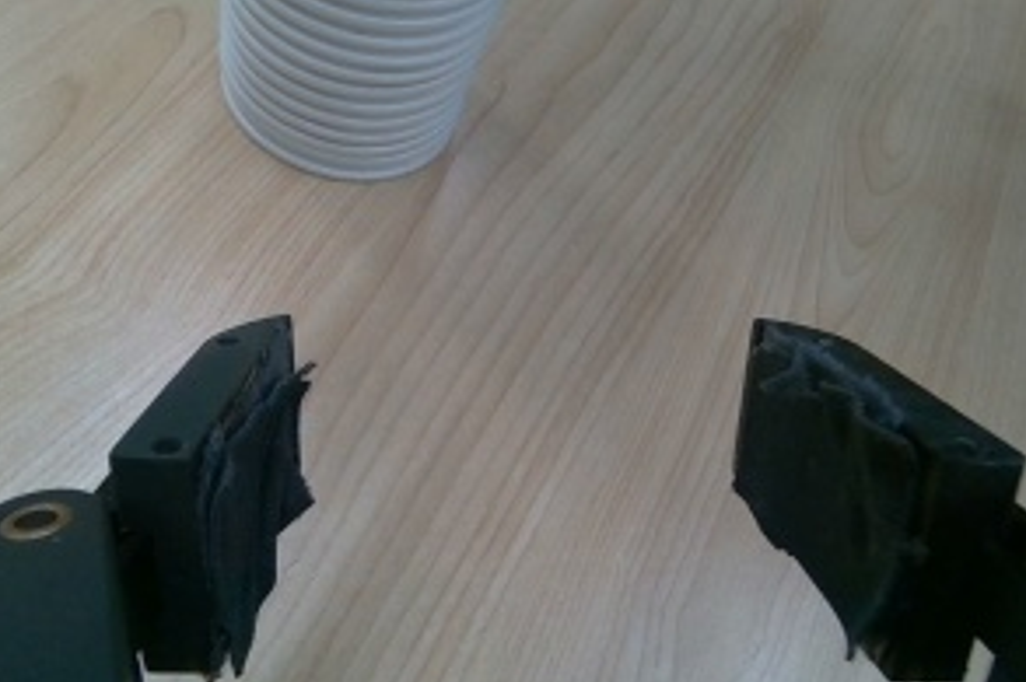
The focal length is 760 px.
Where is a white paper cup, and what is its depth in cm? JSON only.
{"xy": [358, 19], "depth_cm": 17.0}
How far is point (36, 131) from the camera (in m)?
0.202
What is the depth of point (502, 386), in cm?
20.1
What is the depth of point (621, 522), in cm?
19.2
